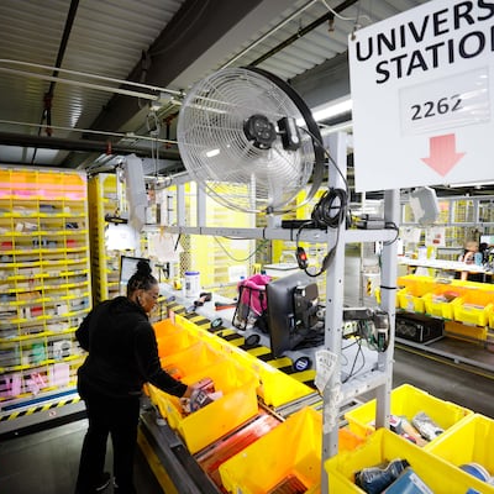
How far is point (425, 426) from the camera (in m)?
1.90
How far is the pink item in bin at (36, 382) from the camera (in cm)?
413.7
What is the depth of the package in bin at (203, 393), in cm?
220.1
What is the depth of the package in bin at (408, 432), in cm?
180.6
